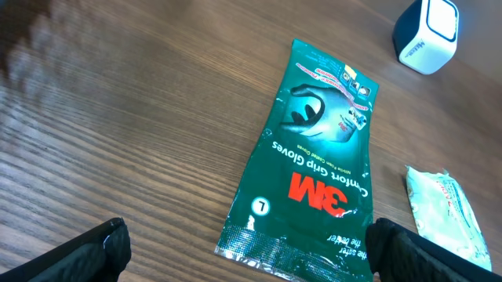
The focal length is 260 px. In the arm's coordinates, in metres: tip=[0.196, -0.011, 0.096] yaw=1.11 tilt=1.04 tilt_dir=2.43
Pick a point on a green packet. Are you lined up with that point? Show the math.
Green packet: pixel (300, 216)
Spot straight below the gripper: (190, 260)
Gap right in the picture ≈ 0.089 m
Gap up in the picture ≈ 0.037 m
Picture right, in the arm's axes = (cos(yaw), sin(yaw)) = (cos(1.11), sin(1.11)) = (0.445, 0.896)
Picture up, in the arm's axes = (-sin(yaw), cos(yaw)) = (-0.896, 0.445)
Move = gap right * picture right + gap up * picture up = 0.089 * (0.445, 0.896) + 0.037 * (-0.896, 0.445) = (0.006, 0.096) m
Goal = tip + move = (0.196, -0.011) + (0.006, 0.096) = (0.202, 0.085) m
Distance to move = sqrt(0.006^2 + 0.096^2) = 0.096 m
Lined up (within 0.02 m)? 0.096 >= 0.02, so no
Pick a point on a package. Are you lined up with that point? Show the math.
Package: pixel (443, 214)
Spot straight below the gripper: (190, 260)
Gap right in the picture ≈ 0.272 m
Gap up in the picture ≈ 0.055 m
Picture right, in the arm's axes = (cos(yaw), sin(yaw)) = (cos(1.11), sin(1.11)) = (0.445, 0.896)
Picture up, in the arm's axes = (-sin(yaw), cos(yaw)) = (-0.896, 0.445)
Move = gap right * picture right + gap up * picture up = 0.272 * (0.445, 0.896) + 0.055 * (-0.896, 0.445) = (0.072, 0.268) m
Goal = tip + move = (0.196, -0.011) + (0.072, 0.268) = (0.268, 0.257) m
Distance to move = sqrt(0.072^2 + 0.268^2) = 0.278 m
Lined up (within 0.02 m)? 0.278 >= 0.02, so no
